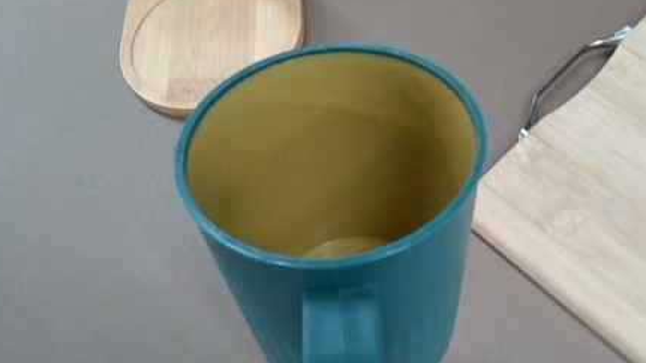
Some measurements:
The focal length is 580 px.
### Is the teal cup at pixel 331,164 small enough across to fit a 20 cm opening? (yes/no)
Yes

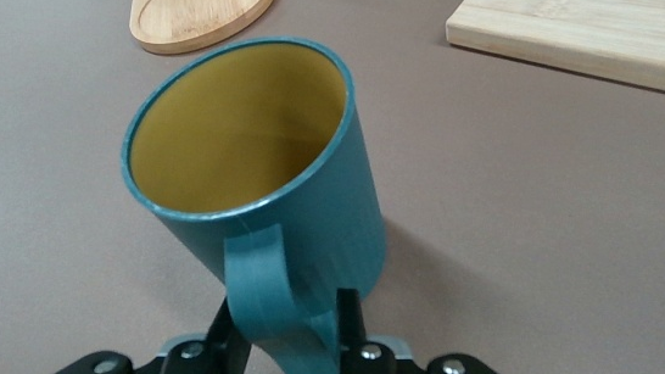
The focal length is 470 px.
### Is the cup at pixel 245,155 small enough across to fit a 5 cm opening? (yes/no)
No

